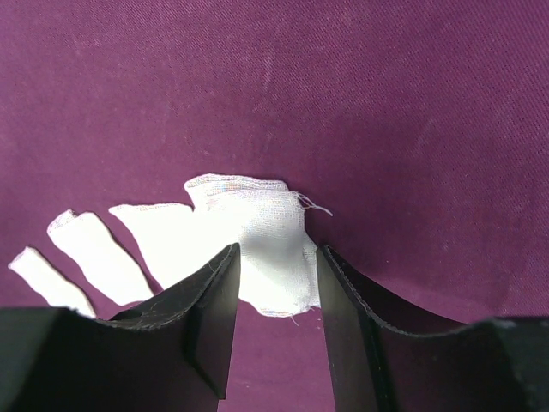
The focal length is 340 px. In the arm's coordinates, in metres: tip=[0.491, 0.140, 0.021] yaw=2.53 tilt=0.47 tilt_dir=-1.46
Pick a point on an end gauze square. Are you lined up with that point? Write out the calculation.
End gauze square: pixel (262, 227)
Going straight down, the gripper lands at: (280, 247)
Error right in the picture ~ -0.008 m
Error up in the picture ~ 0.009 m
Picture right, in the arm's axes = (cos(yaw), sin(yaw)) = (cos(2.53), sin(2.53)) = (-0.819, 0.574)
Picture up, in the arm's axes = (-sin(yaw), cos(yaw)) = (-0.574, -0.819)
Move = error right * picture right + error up * picture up = -0.008 * (-0.819, 0.574) + 0.009 * (-0.574, -0.819) = (0.001, -0.012) m
Goal = tip + move = (0.491, 0.140) + (0.001, -0.012) = (0.492, 0.128) m
Distance to move = sqrt(0.001**2 + (-0.012)**2) = 0.012 m
Lined up (within 0.02 m)? 0.012 < 0.02, so yes
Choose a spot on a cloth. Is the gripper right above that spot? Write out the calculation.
Cloth: pixel (386, 103)
Going straight down, the gripper lands at: (280, 247)
Error right in the picture ~ 0.037 m
Error up in the picture ~ 0.067 m
Picture right, in the arm's axes = (cos(yaw), sin(yaw)) = (cos(2.53), sin(2.53)) = (-0.819, 0.574)
Picture up, in the arm's axes = (-sin(yaw), cos(yaw)) = (-0.574, -0.819)
Move = error right * picture right + error up * picture up = 0.037 * (-0.819, 0.574) + 0.067 * (-0.574, -0.819) = (-0.069, -0.034) m
Goal = tip + move = (0.491, 0.140) + (-0.069, -0.034) = (0.422, 0.106) m
Distance to move = sqrt((-0.069)**2 + (-0.034)**2) = 0.077 m
Lined up (within 0.02 m)? 0.077 >= 0.02, so no
